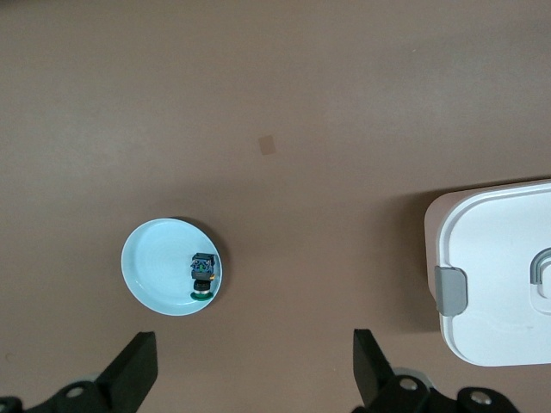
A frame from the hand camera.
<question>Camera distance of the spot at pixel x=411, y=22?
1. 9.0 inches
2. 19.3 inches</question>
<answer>2</answer>
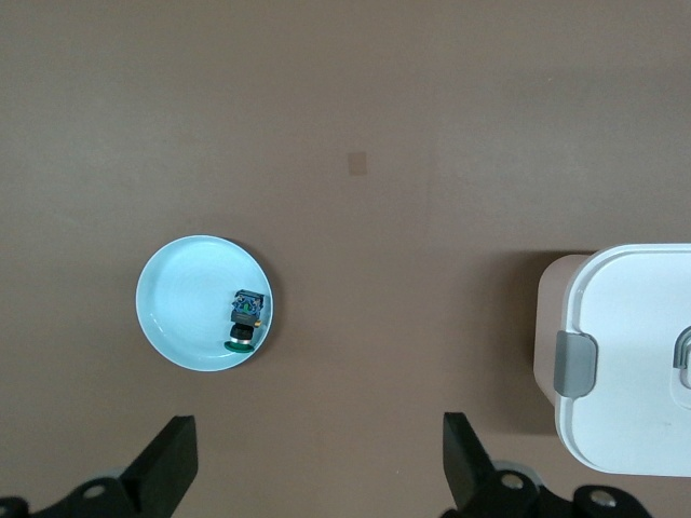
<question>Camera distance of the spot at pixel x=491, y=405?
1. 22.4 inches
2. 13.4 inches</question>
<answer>1</answer>
